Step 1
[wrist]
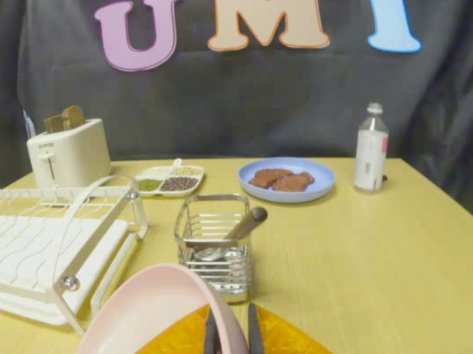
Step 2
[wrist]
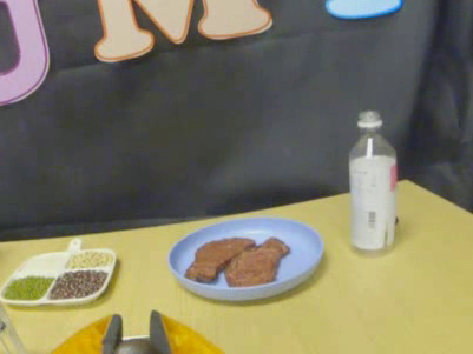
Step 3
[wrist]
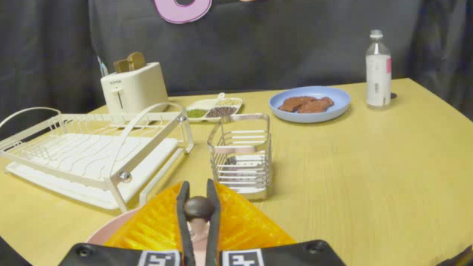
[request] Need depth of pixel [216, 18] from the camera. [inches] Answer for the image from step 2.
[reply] Roughly 25.9 inches.
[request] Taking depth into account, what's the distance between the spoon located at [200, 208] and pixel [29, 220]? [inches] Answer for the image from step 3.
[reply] Straight line: 13.8 inches.
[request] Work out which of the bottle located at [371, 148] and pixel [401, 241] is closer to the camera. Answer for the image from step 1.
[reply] That's pixel [401, 241].
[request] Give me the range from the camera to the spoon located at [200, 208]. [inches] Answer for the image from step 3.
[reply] Around 4.6 inches.
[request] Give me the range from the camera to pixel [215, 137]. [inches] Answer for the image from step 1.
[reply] Looks like 33.5 inches.
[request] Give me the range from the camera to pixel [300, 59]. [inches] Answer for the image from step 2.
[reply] Somewhere near 27.0 inches.
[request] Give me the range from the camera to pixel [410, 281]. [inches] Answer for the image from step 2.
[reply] About 16.0 inches.
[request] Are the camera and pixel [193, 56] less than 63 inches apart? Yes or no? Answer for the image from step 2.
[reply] yes
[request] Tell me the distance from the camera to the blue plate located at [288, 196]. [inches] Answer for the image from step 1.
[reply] The blue plate located at [288, 196] sits about 19.5 inches away.
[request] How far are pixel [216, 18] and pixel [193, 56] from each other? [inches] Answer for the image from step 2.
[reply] About 3.8 inches, straight-line.
